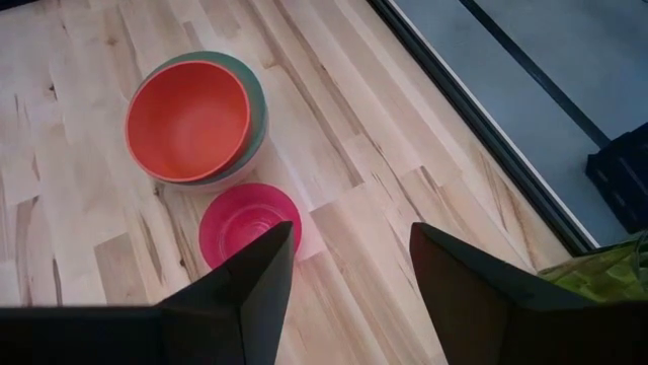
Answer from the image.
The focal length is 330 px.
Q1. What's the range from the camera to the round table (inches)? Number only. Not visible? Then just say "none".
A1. none

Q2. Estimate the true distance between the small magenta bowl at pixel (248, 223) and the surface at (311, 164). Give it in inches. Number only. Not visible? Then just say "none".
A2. 4.6

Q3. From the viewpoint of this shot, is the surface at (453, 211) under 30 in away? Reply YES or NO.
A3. YES

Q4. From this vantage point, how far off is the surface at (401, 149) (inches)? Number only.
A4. 18.6

